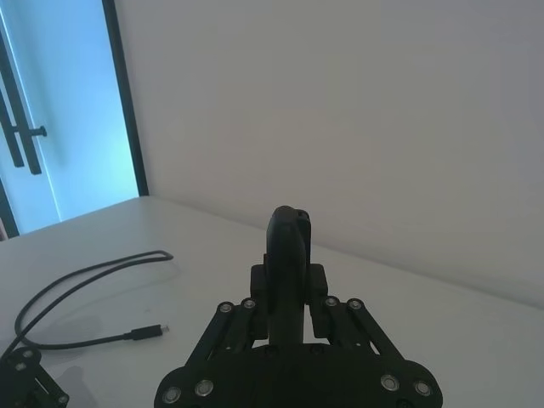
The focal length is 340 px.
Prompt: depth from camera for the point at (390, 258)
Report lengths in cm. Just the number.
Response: 41

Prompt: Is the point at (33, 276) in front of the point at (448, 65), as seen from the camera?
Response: no

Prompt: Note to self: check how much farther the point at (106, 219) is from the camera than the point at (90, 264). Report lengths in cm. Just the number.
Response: 14

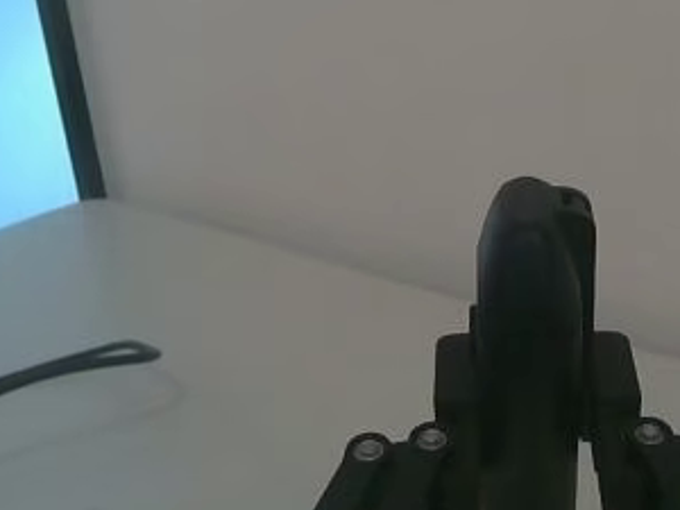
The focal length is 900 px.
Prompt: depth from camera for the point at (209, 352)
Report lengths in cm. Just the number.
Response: 46

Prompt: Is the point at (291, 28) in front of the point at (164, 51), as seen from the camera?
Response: yes

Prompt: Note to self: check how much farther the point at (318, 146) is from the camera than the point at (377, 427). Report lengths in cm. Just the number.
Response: 20

